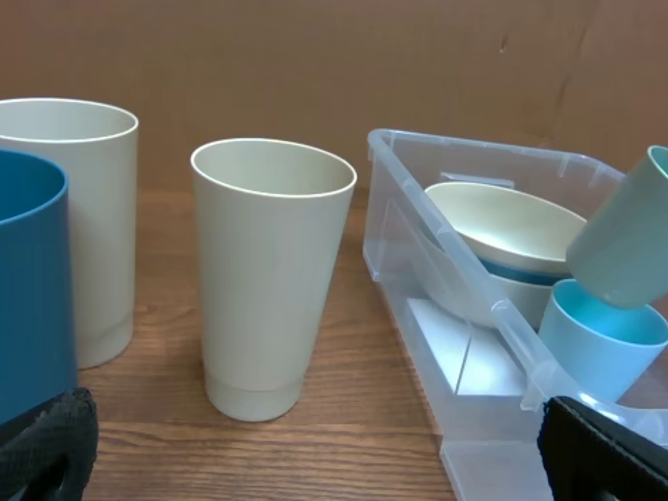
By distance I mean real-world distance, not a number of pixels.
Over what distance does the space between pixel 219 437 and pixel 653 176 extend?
29.5 cm

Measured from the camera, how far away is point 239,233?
0.221 m

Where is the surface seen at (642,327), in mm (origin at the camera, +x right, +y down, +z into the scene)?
(211, 53, 313)

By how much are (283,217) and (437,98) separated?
16.97 inches

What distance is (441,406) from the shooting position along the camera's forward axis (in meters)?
0.314

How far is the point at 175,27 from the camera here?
1.637 feet

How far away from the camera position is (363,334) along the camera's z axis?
1.304ft

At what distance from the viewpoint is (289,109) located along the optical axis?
1.842 feet

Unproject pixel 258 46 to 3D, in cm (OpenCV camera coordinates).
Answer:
(-8.7, -23.5, 52.0)

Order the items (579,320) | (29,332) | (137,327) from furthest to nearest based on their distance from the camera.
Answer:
(137,327)
(579,320)
(29,332)

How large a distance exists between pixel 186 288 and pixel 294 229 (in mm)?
234

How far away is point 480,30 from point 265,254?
0.459m

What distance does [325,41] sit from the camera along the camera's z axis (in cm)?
52.5

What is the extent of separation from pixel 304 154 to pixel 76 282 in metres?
0.164

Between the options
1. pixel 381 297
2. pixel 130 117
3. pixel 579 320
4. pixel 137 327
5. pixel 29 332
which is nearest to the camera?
pixel 29 332

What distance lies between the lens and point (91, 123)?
12.17 inches

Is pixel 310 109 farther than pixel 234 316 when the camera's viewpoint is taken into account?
Yes

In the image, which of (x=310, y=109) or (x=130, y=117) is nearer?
(x=130, y=117)

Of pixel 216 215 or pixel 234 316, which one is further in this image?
pixel 234 316

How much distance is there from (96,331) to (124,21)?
1.202ft

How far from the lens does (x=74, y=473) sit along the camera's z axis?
8.6cm

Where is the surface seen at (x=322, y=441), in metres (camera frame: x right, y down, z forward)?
(-0.007, 0.125, 0.294)

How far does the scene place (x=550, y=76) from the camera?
0.577 metres
